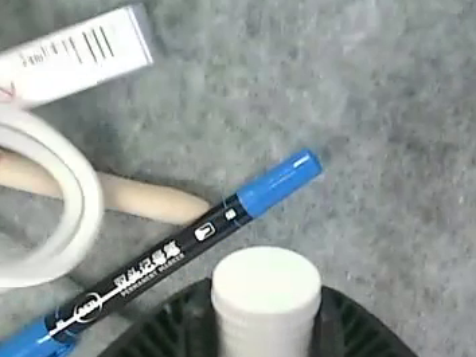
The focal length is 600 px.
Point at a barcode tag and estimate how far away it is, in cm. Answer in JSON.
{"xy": [49, 59], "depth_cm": 17.5}
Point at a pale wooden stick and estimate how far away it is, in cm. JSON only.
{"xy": [151, 201], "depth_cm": 19.4}
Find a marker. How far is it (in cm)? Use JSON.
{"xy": [137, 274], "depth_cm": 19.7}
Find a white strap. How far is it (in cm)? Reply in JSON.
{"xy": [62, 222], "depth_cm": 19.0}
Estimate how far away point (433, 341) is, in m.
0.213
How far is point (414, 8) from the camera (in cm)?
18.1
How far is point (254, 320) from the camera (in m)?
0.118
